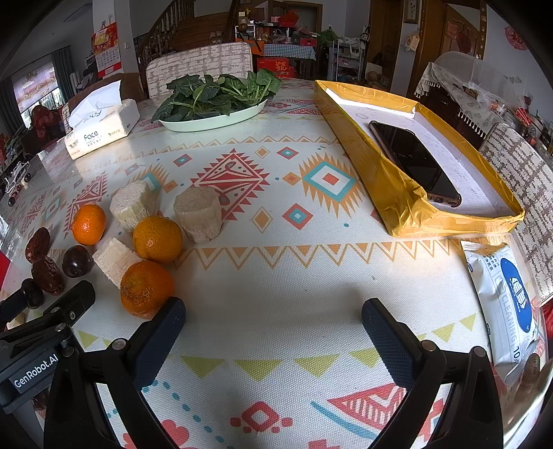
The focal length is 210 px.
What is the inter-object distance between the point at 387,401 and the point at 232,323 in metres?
0.099

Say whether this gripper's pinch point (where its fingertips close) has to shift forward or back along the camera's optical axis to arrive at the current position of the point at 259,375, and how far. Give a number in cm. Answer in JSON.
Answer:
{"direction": "back", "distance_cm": 3.9}

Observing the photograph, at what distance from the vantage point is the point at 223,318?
10.9 centimetres

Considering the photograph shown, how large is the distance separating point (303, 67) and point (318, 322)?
3.355 meters

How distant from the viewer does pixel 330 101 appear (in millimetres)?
217

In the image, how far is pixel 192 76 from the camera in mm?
269

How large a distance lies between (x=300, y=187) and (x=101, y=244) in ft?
0.585

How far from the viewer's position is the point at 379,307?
3.62 inches

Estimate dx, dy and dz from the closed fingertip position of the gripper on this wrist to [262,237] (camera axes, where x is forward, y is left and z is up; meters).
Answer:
(0.012, 0.008, 0.037)

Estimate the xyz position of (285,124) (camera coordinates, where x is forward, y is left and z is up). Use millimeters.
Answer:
(249, -16, 150)

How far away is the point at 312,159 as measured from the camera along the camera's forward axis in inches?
7.73

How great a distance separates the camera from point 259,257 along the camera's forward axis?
0.433 ft

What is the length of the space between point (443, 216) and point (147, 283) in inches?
6.99

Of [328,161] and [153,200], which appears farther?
[328,161]

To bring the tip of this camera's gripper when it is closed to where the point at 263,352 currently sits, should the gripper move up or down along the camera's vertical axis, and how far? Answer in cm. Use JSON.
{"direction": "down", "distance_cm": 2.2}

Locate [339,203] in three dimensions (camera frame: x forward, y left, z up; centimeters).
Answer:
(16.0, -5.2, 2.7)

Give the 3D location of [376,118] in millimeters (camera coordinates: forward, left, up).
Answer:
(278, -170, 197)

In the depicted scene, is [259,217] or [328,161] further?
[328,161]

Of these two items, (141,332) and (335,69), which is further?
(335,69)

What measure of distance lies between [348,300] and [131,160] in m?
0.279

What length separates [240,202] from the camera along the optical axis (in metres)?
0.161

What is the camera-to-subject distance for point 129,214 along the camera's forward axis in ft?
0.399

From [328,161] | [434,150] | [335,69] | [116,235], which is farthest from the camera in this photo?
[335,69]

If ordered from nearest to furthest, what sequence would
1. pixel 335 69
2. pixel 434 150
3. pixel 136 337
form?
1. pixel 136 337
2. pixel 434 150
3. pixel 335 69

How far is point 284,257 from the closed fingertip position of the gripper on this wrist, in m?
0.025

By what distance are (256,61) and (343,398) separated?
2286 mm

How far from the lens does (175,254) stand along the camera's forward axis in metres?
0.118
